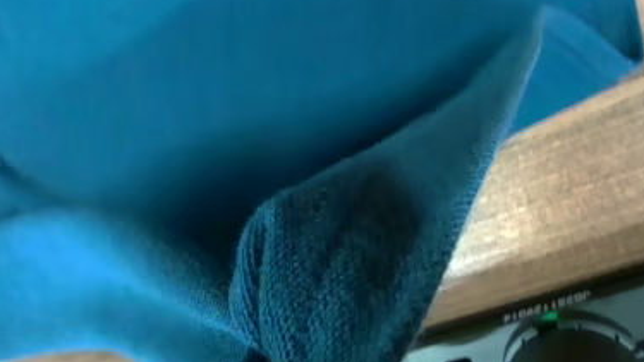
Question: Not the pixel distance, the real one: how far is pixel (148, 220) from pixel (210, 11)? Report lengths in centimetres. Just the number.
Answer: 15.2

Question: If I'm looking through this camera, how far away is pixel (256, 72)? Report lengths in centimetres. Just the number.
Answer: 31.4

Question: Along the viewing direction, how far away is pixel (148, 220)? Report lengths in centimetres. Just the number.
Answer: 38.1

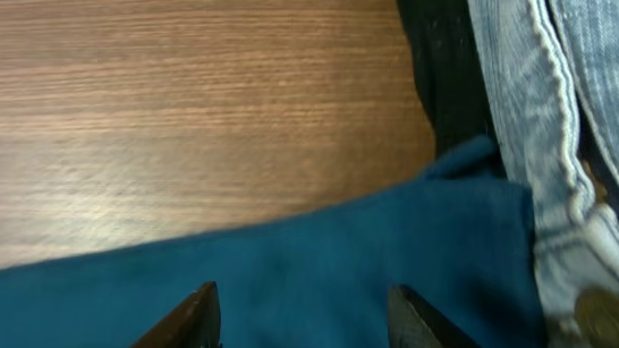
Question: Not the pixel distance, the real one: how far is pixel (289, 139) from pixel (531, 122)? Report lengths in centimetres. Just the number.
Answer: 9.7

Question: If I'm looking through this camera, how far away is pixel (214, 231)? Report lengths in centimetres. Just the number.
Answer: 16.3

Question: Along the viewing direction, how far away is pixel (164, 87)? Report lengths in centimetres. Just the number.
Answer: 17.9

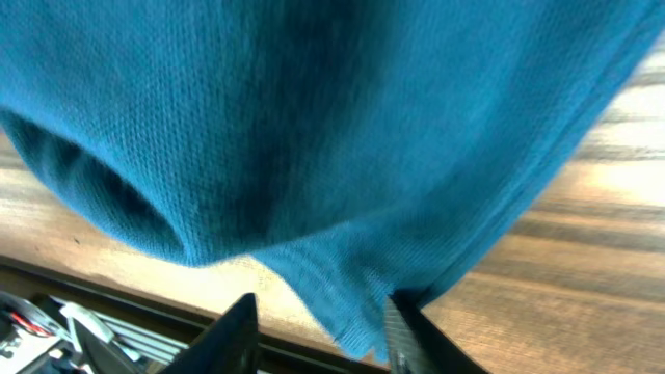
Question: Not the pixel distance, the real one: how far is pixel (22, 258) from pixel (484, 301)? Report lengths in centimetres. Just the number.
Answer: 35.6

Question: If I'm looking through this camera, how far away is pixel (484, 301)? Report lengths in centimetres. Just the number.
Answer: 10.5

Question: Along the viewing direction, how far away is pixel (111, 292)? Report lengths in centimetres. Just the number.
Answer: 24.3

